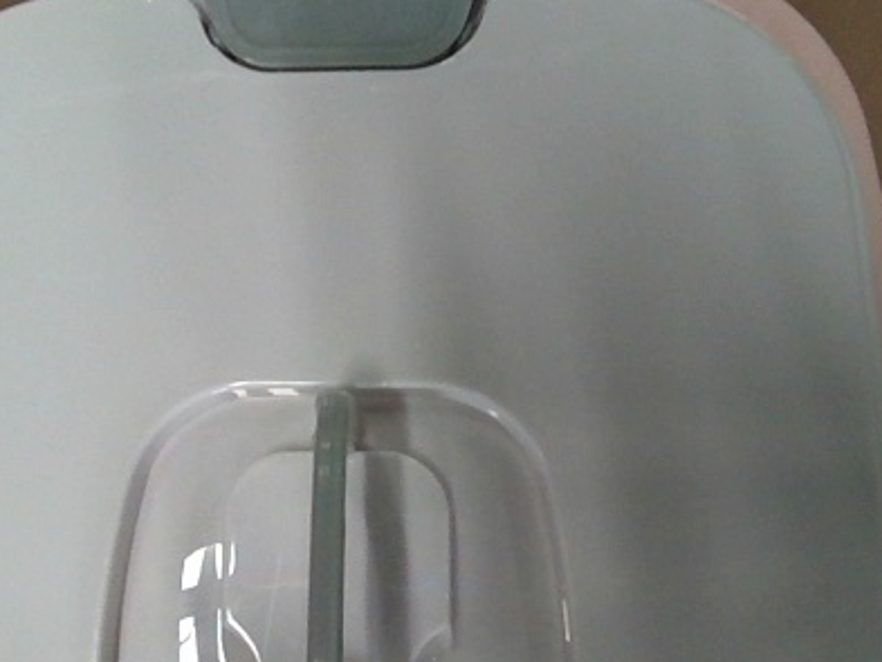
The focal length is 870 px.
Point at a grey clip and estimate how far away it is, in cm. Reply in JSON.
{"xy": [340, 7], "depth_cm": 20.1}
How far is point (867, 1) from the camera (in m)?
0.36
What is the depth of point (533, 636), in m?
0.19
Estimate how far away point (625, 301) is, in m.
0.20
